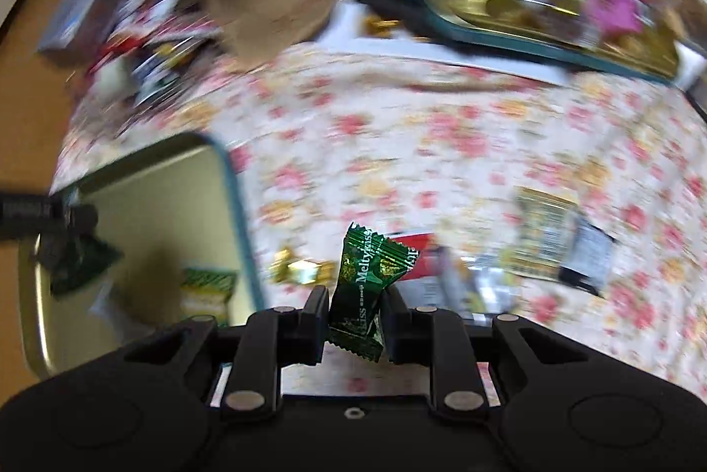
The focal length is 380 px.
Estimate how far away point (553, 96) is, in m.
0.31
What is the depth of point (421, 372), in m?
0.27
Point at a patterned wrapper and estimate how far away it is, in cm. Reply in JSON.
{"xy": [542, 232], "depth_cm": 26.7}
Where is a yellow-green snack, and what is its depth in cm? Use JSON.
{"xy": [208, 289], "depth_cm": 29.5}
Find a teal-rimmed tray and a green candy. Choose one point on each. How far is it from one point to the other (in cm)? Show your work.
Teal-rimmed tray: at (548, 46), depth ≈ 28.1 cm
Green candy: at (365, 280), depth ≈ 13.9 cm
Difference in the image plane ≈ 23.7 cm
Depth difference = 28.1 - 13.9 = 14.2 cm
Total distance = sqrt(difference in the image plane^2 + depth difference^2) = sqrt(23.7^2 + 14.2^2) = 27.6 cm
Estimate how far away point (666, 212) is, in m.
0.27
